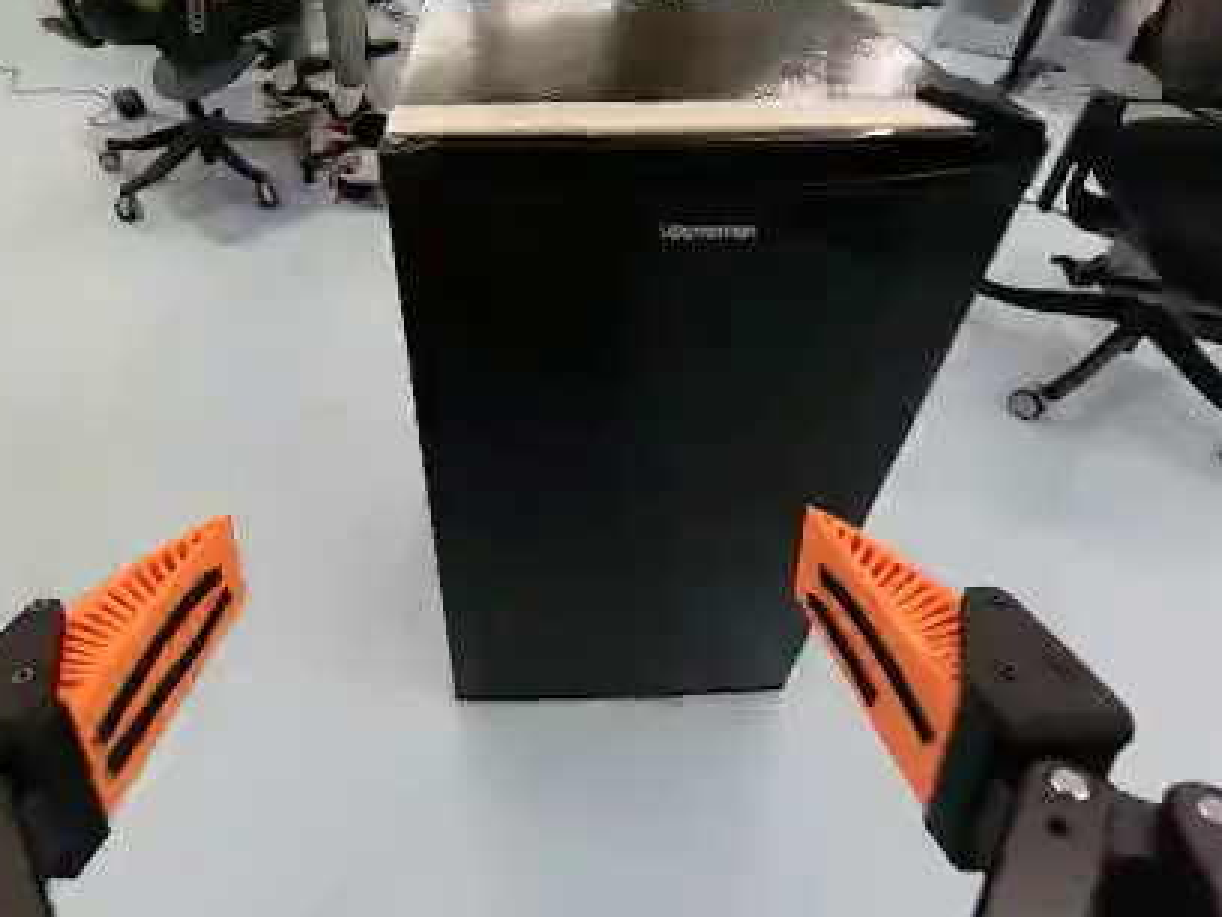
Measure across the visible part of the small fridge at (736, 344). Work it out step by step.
True size ≈ 46.1 cm
Opposite edges: (409, 350), (954, 341)
Size in pixels = √((954 - 409)² + (350 - 341)²) = 545 px
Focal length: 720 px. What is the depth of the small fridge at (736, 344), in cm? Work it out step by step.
Distance from the camera = focal length · true size / size in pixels = 720 · 46.1 / 545 = 60.9 cm
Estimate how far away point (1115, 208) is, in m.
1.273
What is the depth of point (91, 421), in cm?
145.2
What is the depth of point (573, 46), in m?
0.654
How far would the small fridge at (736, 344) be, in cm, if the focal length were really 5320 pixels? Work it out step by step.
Distance from the camera = focal length · true size / size in pixels = 5320 · 46.1 / 545 = 450.0 cm
